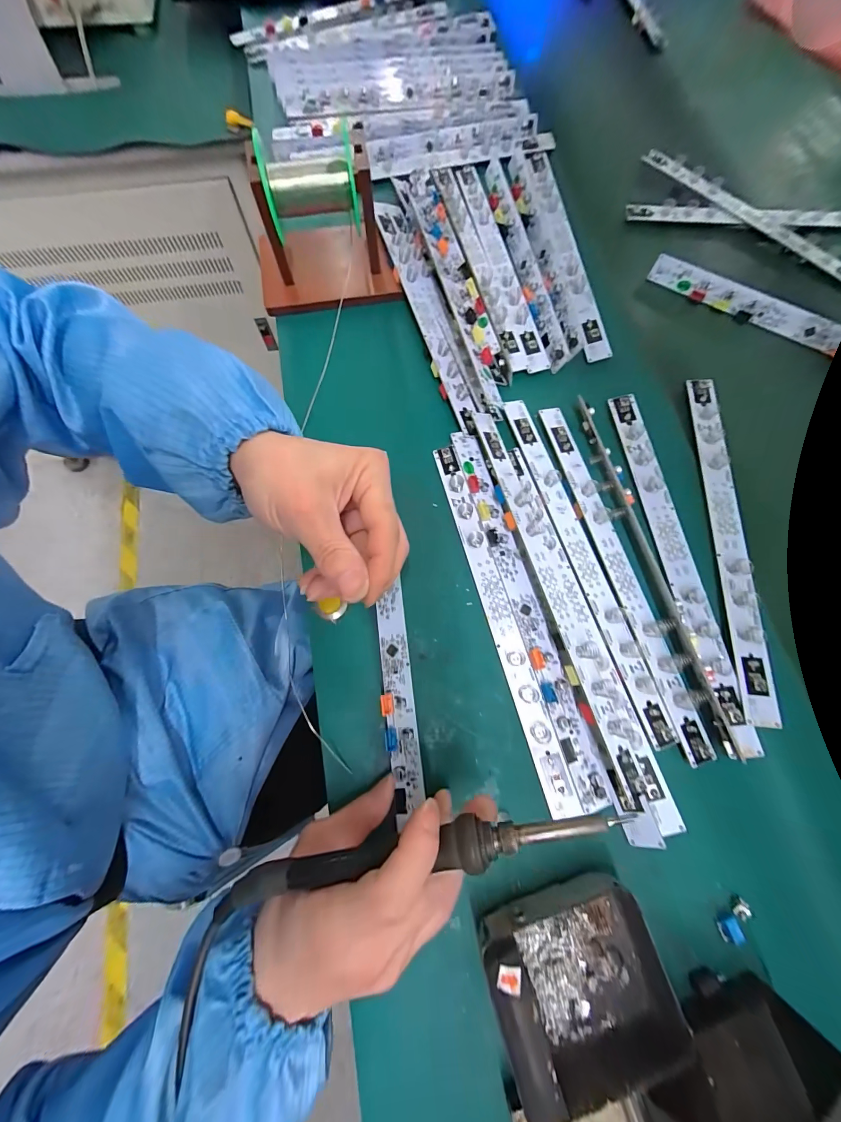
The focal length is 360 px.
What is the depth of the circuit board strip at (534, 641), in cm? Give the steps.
Edge pixels: (464, 434), (602, 811)
True size ≈ 30.1 cm
Size in pixels = √((602 - 464)² + (811 - 434)²) = 401 px
Depth = focal length × true size / size in pixels = 360 × 30.1 / 401 = 27.0 cm
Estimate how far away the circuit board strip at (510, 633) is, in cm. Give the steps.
Edge pixels: (444, 448), (568, 816)
True size ≈ 29.3 cm
Size in pixels = √((568 - 444)² + (816 - 448)²) = 388 px
Depth = focal length × true size / size in pixels = 360 × 29.3 / 388 = 27.2 cm
